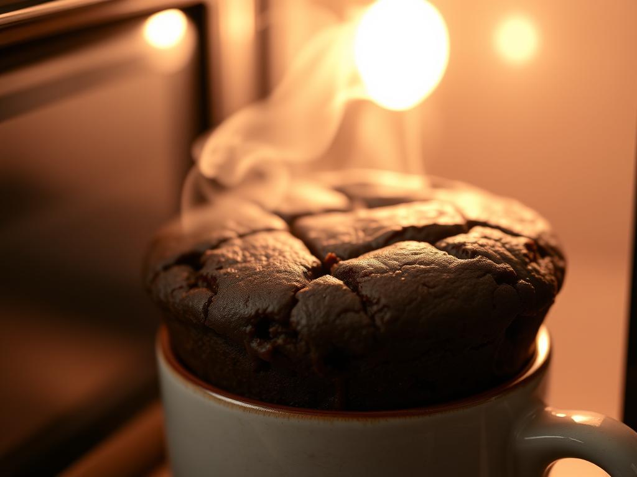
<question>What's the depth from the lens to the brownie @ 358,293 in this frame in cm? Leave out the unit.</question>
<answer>22.1</answer>
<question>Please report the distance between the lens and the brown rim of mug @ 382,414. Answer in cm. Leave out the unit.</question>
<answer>21.8</answer>
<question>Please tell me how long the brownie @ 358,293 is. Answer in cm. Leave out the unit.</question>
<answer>8.8</answer>
